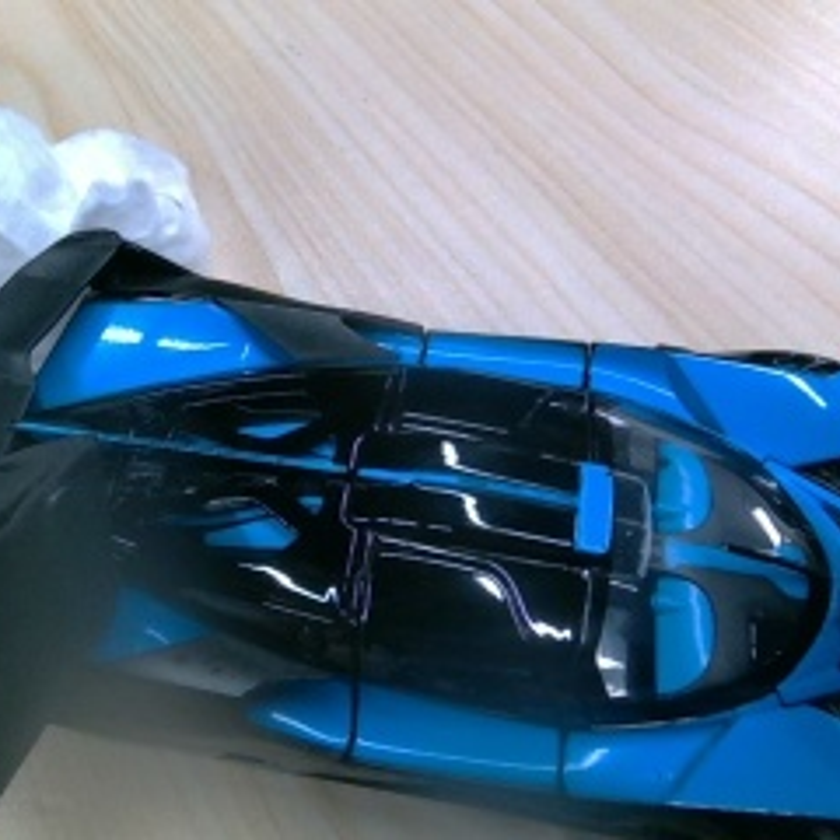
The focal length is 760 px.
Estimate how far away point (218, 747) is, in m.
0.093
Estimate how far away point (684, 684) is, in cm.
8.9
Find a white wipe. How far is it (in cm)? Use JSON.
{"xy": [8, 190], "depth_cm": 11.7}
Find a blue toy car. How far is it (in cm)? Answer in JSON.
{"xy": [484, 544], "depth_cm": 8.8}
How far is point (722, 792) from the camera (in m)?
0.084
